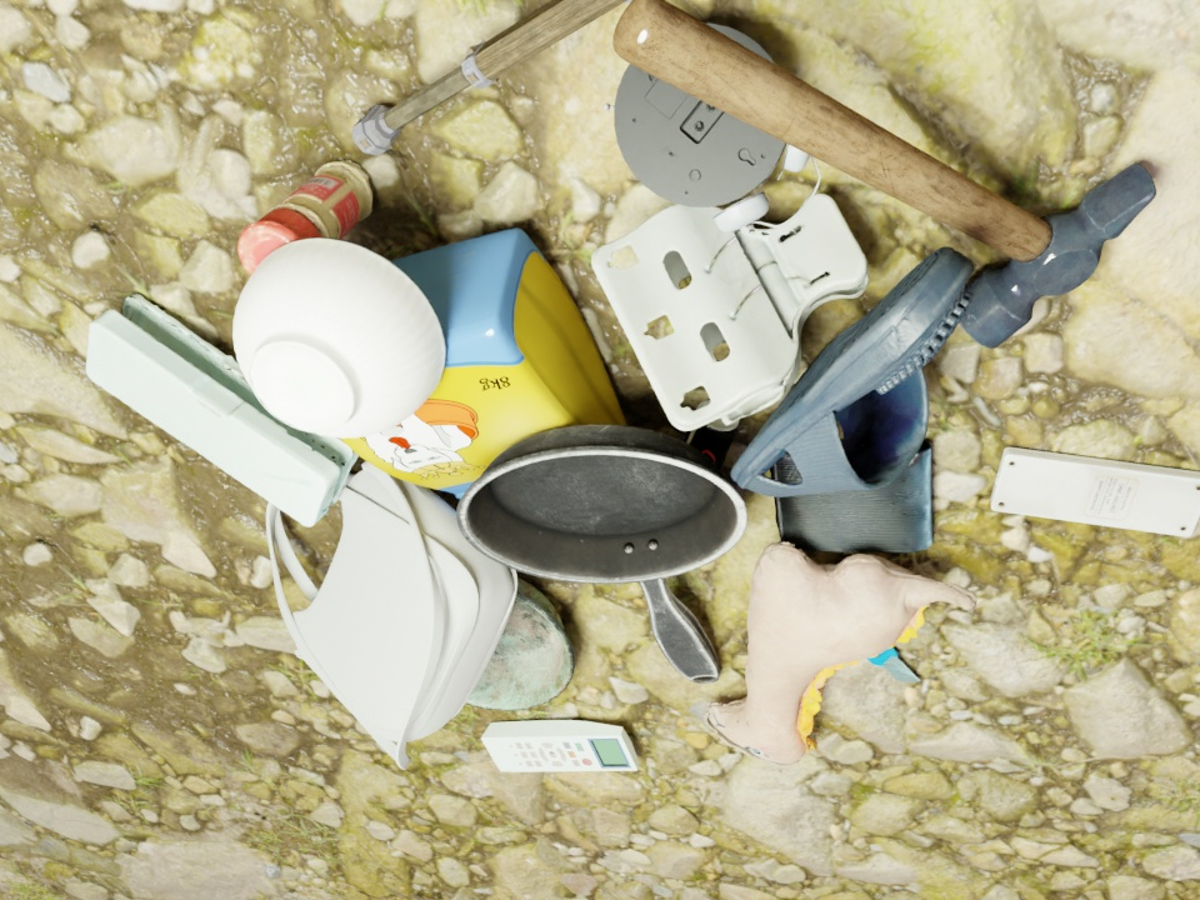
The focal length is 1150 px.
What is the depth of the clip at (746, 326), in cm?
68.2
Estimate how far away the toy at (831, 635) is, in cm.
87.3
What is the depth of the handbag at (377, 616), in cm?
86.5
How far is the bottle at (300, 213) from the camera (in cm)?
68.5
